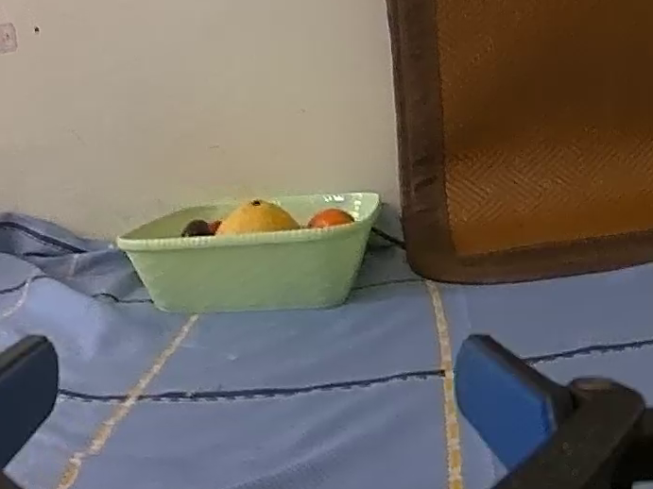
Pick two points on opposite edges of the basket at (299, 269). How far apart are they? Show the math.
Physical size ≈ 15.4 cm
Edges: (129, 258), (364, 249)
Apparent size = √((364 − 129)² + (258 − 249)²) = 235 px
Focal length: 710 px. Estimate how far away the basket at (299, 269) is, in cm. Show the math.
Distance from the camera = focal length × physical size / apparent size = 710 × 15.4 / 235 = 46.5 cm
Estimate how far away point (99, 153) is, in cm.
61.9
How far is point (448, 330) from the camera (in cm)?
37.6
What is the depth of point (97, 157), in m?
0.620
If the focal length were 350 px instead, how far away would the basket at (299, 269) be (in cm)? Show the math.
Distance from the camera = focal length × physical size / apparent size = 350 × 15.4 / 235 = 22.9 cm
